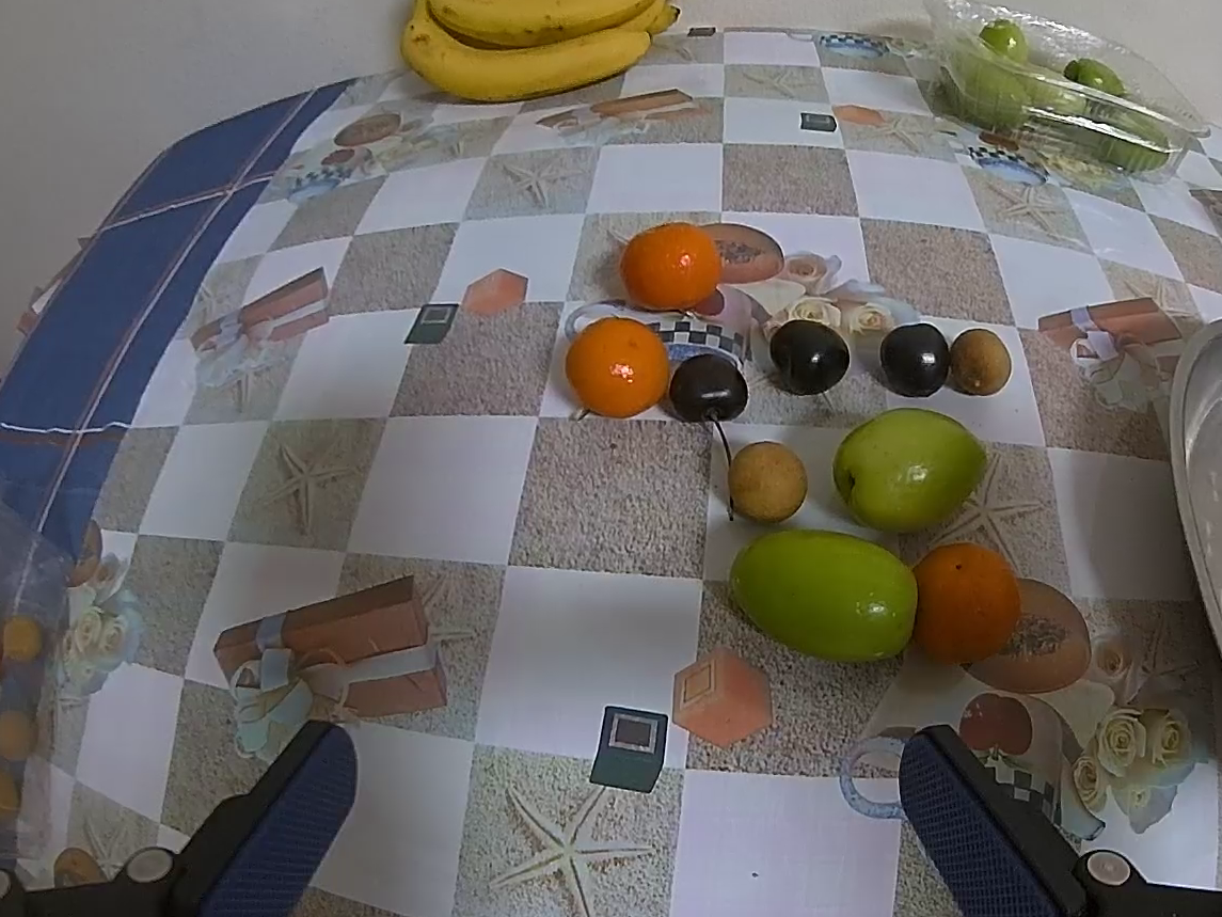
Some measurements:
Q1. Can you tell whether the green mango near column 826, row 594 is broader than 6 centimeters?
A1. No

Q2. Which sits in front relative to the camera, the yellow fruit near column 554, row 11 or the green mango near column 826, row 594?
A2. The green mango

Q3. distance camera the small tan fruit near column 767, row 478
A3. ~20.3 centimeters

